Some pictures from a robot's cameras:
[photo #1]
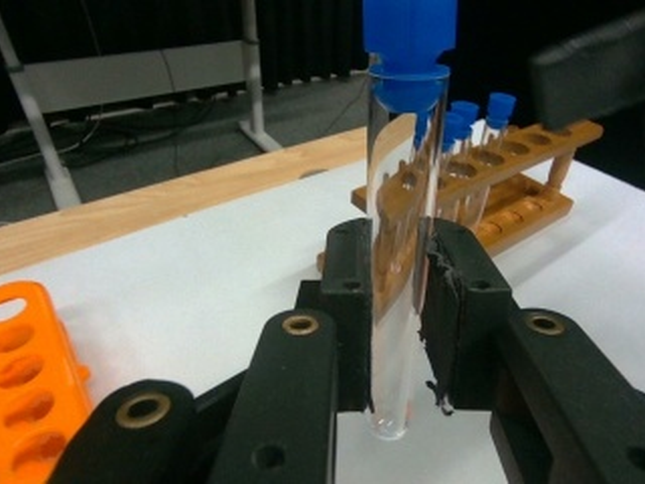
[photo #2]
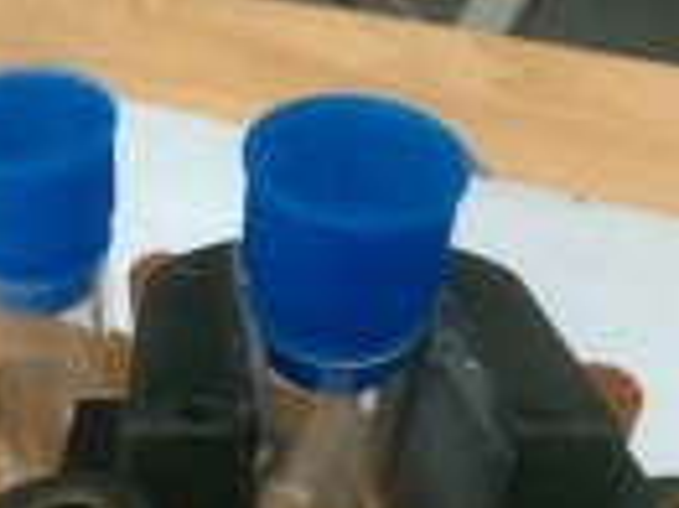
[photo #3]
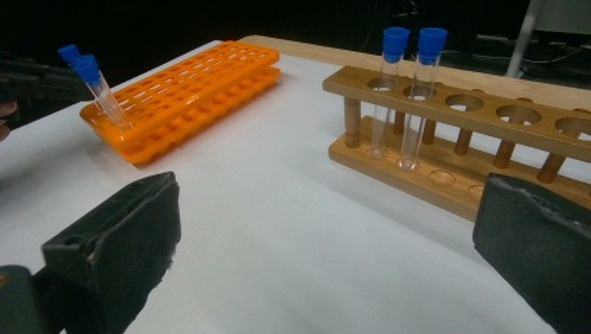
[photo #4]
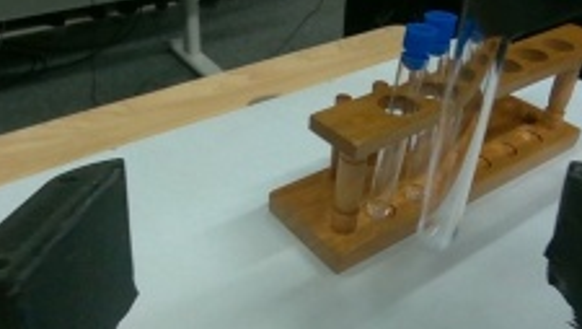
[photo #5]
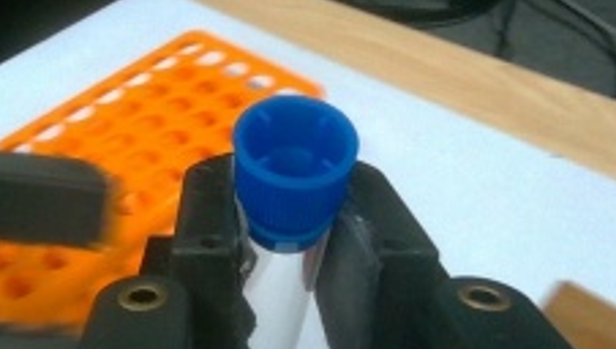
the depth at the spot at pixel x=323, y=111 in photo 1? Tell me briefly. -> Depth: 218.8 centimeters.
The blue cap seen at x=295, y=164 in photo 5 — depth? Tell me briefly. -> Around 7.2 centimeters.
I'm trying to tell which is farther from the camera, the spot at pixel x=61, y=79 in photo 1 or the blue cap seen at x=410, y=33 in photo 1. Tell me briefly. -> The spot at pixel x=61, y=79 in photo 1 is more distant.
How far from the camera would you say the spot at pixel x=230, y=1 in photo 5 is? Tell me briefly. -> Approximately 57.6 centimeters.
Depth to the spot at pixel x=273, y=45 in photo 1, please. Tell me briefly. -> 221.6 centimeters.
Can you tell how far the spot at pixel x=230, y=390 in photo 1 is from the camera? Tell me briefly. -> The spot at pixel x=230, y=390 in photo 1 sits about 7.2 centimeters away.
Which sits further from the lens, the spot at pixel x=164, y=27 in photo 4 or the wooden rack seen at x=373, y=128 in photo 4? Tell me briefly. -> That would be the spot at pixel x=164, y=27 in photo 4.
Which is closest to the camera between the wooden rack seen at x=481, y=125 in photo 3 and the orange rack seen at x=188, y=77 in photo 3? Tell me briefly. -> It looks like the wooden rack is nearer.
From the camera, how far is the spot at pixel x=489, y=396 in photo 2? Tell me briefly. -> Roughly 7.8 centimeters from the viewpoint.
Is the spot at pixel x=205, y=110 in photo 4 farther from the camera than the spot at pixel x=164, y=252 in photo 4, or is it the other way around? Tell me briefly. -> The spot at pixel x=205, y=110 in photo 4 lies farther out.
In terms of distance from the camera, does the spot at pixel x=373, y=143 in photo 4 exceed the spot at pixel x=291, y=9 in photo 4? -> No
